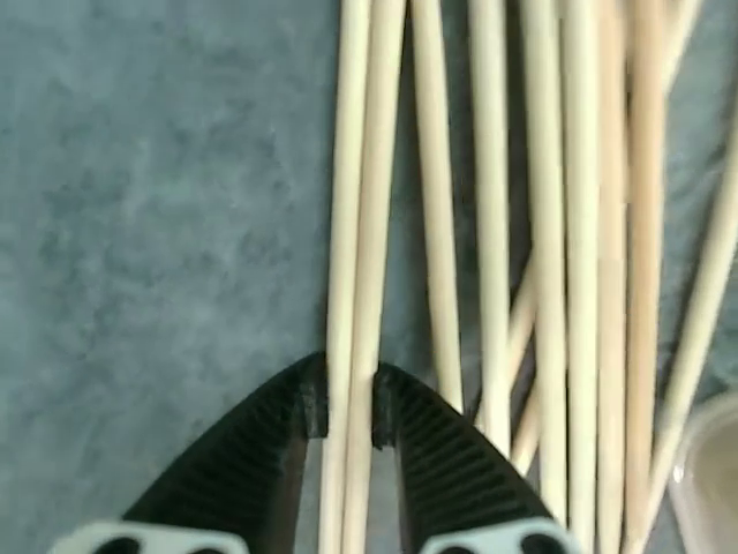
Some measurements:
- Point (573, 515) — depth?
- 131 mm
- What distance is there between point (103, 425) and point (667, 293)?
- 134 mm
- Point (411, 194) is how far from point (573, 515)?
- 90 mm
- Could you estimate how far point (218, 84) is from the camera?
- 103 mm
